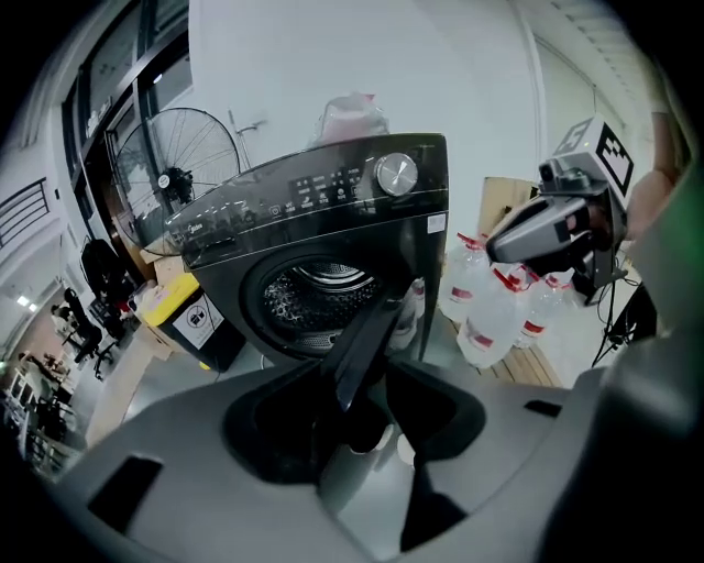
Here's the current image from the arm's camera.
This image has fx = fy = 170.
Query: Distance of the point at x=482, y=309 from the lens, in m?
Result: Approximately 0.619 metres
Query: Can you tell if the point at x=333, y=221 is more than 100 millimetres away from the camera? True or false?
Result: True
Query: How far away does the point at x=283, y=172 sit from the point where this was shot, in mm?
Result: Approximately 217 millimetres
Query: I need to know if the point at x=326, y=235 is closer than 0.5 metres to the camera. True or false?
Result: True
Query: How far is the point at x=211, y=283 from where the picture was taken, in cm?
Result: Approximately 33.6 centimetres
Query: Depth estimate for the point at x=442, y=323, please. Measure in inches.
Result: Approximately 38.2 inches
